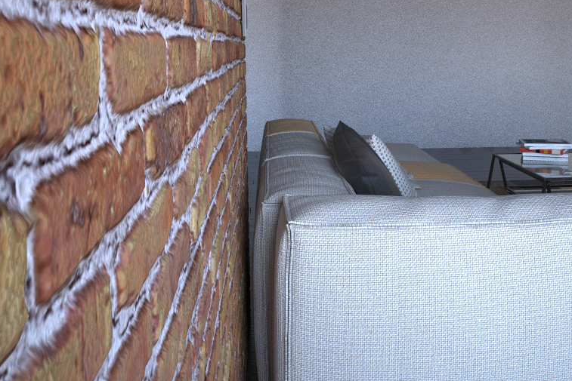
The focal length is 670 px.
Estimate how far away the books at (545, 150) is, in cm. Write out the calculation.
Edge pixels: (519, 150), (569, 151)
Actual size ≈ 28.3 cm
Apparent size = √((569 - 519)² + (151 - 150)²) = 50 px
Distance = focal length × actual size / apparent size = 670 × 28.3 / 50 = 379.2 cm
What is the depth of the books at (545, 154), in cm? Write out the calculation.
Edge pixels: (522, 154), (568, 154)
Actual size ≈ 26.0 cm
Apparent size = 568 - 522 = 46 px
Distance = focal length × actual size / apparent size = 670 × 26.0 / 46 = 378.7 cm
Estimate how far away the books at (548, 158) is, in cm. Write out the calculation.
Edge pixels: (521, 157), (569, 158)
Actual size ≈ 27.2 cm
Apparent size = √((569 - 521)² + (158 - 157)²) = 48 px
Distance = focal length × actual size / apparent size = 670 × 27.2 / 48 = 379.7 cm
